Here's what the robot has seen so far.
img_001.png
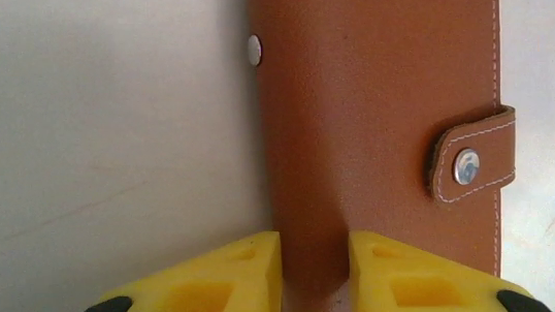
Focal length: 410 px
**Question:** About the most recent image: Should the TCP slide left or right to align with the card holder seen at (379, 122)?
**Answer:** Right.

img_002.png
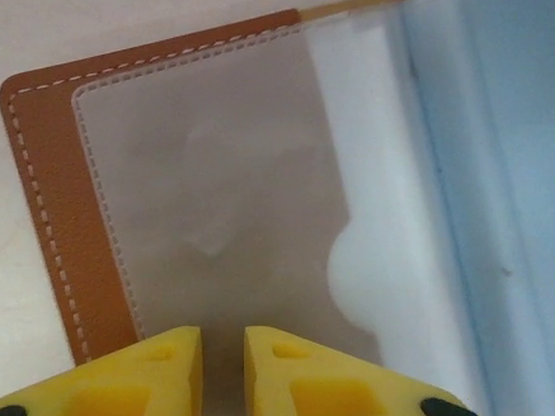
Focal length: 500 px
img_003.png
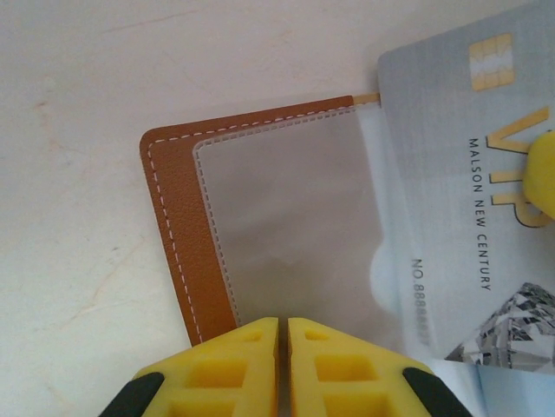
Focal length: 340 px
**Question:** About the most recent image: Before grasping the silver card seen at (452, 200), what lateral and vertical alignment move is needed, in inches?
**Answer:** Right 1.7 inches, up 1.4 inches.

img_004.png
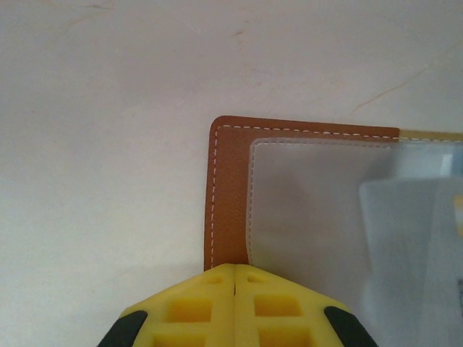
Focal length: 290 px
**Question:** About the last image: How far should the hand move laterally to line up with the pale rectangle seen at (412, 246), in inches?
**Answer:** Right 2.2 inches.

